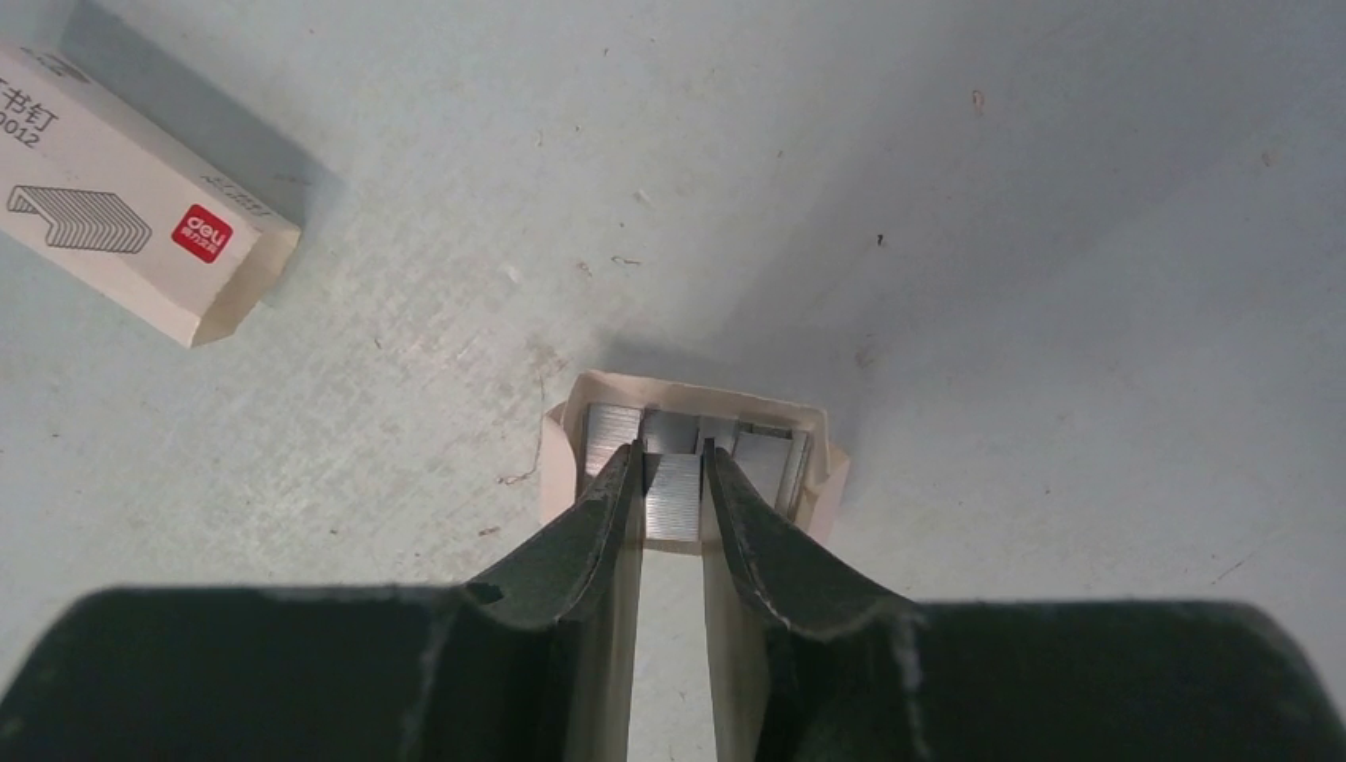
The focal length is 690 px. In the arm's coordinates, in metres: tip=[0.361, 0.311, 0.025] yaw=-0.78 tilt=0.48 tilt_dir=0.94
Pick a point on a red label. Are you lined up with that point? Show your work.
Red label: pixel (203, 234)
Where the gripper would land: (672, 454)
Offset right in the image ~ -0.087 m
Offset up in the image ~ 0.049 m
Image right, in the arm's axes = (cos(yaw), sin(yaw)) = (cos(-0.78), sin(-0.78)) = (0.711, -0.703)
Image up, in the arm's axes = (-sin(yaw), cos(yaw)) = (0.703, 0.711)
Move = offset right * image right + offset up * image up = -0.087 * (0.711, -0.703) + 0.049 * (0.703, 0.711) = (-0.027, 0.096) m
New position = tip + move = (0.361, 0.311) + (-0.027, 0.096) = (0.334, 0.407) m
Length of the move = sqrt((-0.027)**2 + 0.096**2) = 0.100 m
Lined up (within 0.02 m)? 0.100 >= 0.02, so no
